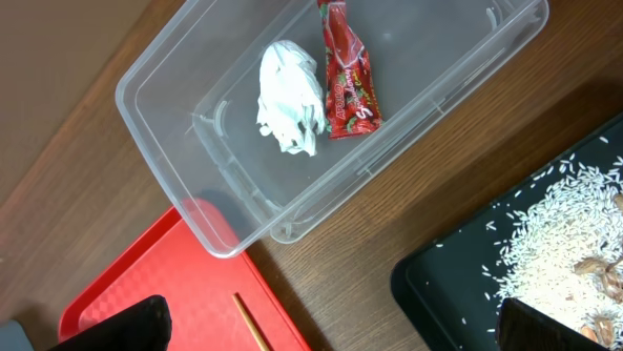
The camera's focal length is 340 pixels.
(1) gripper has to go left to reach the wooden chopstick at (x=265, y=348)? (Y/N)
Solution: Y.
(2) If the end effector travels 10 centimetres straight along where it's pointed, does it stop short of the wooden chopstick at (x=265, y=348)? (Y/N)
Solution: Y.
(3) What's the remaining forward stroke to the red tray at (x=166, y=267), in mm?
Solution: 247 millimetres.
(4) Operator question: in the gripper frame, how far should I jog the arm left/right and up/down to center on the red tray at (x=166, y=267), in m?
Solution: Left: 0.195 metres; down: 0.177 metres.
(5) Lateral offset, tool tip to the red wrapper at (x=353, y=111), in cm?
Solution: Right: 1.7 centimetres.
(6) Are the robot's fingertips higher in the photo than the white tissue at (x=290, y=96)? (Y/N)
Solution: N.
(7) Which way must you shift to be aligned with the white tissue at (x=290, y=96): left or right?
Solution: Left.
